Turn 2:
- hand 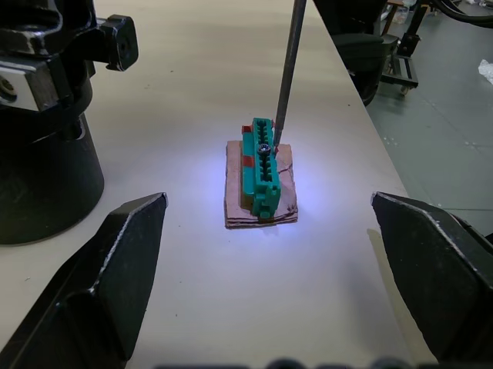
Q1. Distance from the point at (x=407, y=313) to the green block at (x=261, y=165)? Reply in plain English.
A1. Straight-line distance, the green block at (x=261, y=165) to the point at (x=407, y=313): 6.6 centimetres.

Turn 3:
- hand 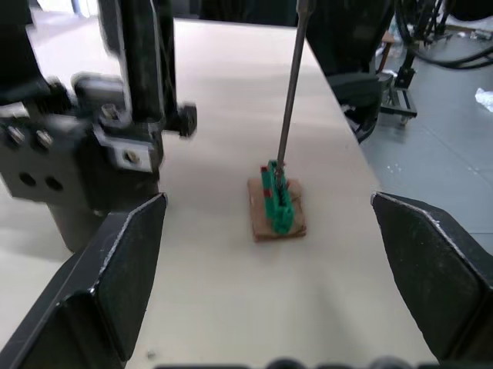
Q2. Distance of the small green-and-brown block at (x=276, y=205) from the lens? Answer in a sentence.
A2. From the lens, the small green-and-brown block at (x=276, y=205) is about 14.4 centimetres away.

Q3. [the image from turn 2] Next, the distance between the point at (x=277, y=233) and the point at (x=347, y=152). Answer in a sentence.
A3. The point at (x=277, y=233) and the point at (x=347, y=152) are 6.3 centimetres apart.

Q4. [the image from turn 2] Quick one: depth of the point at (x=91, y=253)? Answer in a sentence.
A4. The depth of the point at (x=91, y=253) is 6.5 centimetres.

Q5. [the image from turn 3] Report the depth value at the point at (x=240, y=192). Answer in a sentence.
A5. Along the camera's viewing axis, the point at (x=240, y=192) is 17.8 centimetres out.

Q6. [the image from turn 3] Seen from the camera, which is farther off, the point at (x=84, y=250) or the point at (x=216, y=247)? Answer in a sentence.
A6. Of the pair the point at (x=84, y=250) and the point at (x=216, y=247), the one farther out is the point at (x=216, y=247).

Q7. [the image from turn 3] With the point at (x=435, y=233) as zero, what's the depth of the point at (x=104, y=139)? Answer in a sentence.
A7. The depth of the point at (x=104, y=139) exceeds that of the point at (x=435, y=233) by 3.4 centimetres.

